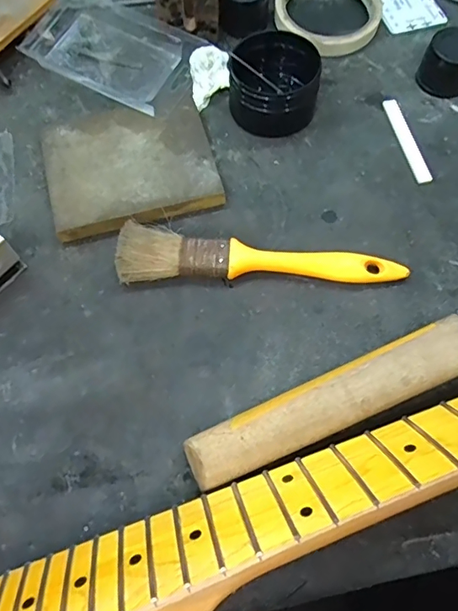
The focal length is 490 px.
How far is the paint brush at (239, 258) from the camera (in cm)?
32.7
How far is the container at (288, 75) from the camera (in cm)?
37.3
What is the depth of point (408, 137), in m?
0.37
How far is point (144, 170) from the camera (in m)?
0.35
